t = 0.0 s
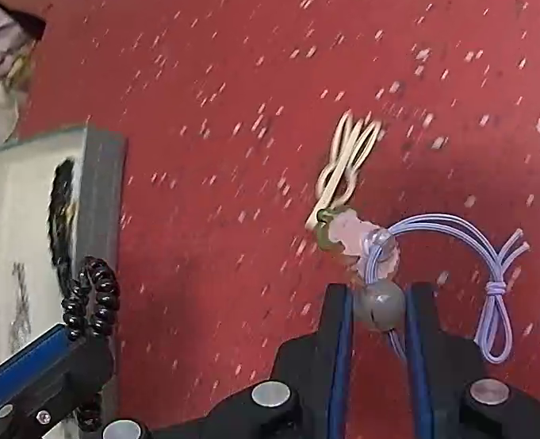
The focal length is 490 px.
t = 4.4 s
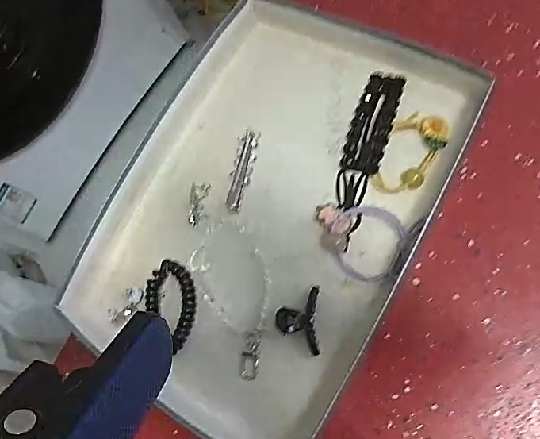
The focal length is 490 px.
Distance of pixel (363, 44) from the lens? About 33.7cm.
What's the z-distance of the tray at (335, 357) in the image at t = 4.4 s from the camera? About 29.7cm.
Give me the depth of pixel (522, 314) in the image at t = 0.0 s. About 16.9cm.
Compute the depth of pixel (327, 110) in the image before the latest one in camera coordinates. About 23.2cm.
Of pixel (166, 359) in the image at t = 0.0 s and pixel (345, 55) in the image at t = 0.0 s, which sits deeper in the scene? Pixel (166, 359) in the image at t = 0.0 s.
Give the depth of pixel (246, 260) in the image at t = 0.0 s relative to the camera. About 25.1cm.
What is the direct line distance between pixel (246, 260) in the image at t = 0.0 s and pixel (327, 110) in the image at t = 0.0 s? About 8.6cm.
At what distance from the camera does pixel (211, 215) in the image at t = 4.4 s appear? About 35.2cm.
